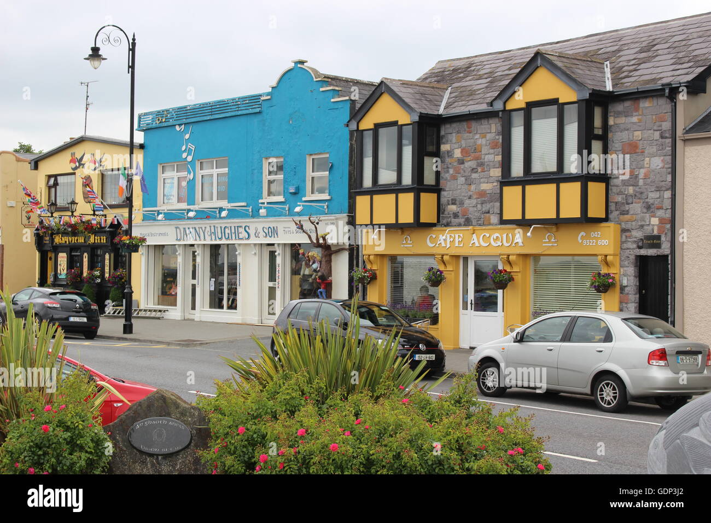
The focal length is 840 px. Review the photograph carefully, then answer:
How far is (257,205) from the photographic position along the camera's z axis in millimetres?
27516

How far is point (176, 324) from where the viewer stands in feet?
93.8

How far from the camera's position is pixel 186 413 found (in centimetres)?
575

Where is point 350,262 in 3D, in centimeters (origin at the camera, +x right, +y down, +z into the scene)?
(-14, 2, 2475)

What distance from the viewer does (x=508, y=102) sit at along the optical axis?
19.8 meters

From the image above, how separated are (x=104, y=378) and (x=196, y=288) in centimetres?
2140

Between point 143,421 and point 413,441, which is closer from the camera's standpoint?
point 413,441

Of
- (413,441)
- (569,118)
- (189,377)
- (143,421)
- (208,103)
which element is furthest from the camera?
(208,103)

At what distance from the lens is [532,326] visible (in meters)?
14.0

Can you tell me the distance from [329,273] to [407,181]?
14.5 feet

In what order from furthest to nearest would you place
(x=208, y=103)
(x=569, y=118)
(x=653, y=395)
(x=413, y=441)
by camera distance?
(x=208, y=103) > (x=569, y=118) > (x=653, y=395) > (x=413, y=441)

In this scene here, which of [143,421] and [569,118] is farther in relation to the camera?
[569,118]

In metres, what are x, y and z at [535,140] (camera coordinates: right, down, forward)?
(4.10, -2.76, 19.22)

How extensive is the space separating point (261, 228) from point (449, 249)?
25.9ft

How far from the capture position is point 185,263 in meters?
30.5

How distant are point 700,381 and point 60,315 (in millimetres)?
17557

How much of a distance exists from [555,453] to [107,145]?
28592mm

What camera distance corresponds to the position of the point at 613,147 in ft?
60.7

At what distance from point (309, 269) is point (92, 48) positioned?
8.99 meters

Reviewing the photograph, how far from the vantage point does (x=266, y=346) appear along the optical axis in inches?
875

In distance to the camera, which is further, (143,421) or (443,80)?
(443,80)

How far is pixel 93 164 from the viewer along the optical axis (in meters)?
34.8
